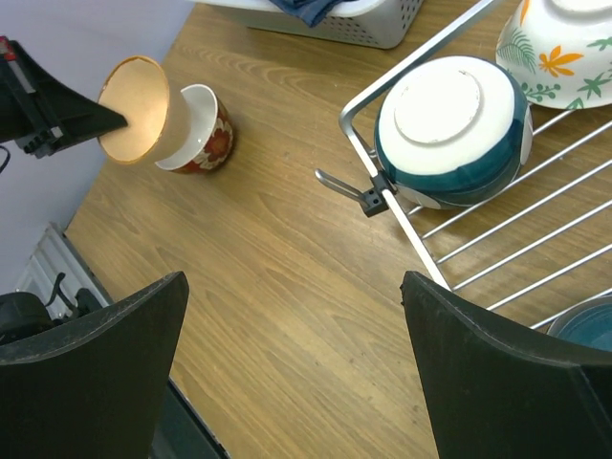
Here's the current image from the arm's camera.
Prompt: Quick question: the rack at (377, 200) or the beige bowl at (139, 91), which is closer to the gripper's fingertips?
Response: the rack

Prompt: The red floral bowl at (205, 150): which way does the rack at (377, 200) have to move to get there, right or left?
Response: left

